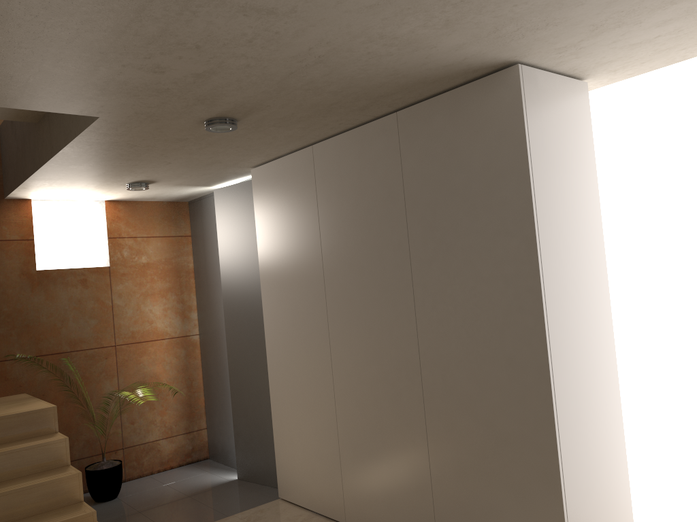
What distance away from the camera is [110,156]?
3847 mm

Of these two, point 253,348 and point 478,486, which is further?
point 253,348

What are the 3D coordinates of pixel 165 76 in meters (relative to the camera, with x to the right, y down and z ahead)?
(-0.77, -0.78, 2.54)

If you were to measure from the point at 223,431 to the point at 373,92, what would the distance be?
12.4 feet

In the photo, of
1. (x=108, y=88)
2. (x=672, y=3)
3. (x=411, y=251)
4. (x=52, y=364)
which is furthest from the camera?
(x=52, y=364)

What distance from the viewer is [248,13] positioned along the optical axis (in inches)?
79.9

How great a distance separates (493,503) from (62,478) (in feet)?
8.39

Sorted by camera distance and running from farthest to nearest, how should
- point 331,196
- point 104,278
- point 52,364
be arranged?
point 104,278 > point 52,364 > point 331,196

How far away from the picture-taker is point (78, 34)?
6.80 feet

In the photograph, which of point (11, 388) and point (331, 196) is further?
point (11, 388)

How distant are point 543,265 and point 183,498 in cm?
354

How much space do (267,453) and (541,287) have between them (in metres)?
3.03

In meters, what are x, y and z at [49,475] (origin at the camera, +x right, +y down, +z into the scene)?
(-1.85, 1.33, 3.74)

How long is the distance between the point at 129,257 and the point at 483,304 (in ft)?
12.3

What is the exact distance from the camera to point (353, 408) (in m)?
3.76

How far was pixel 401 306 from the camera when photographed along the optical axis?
3.39m

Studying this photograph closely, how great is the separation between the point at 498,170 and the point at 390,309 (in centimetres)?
105

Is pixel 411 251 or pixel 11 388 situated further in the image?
pixel 11 388

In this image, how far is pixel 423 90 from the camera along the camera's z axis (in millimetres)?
3046

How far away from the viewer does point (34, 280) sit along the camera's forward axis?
503 cm

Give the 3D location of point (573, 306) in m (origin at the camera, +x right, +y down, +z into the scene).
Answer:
(1.06, 0.22, 2.85)

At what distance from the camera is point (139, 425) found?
5479 millimetres

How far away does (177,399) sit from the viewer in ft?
18.8
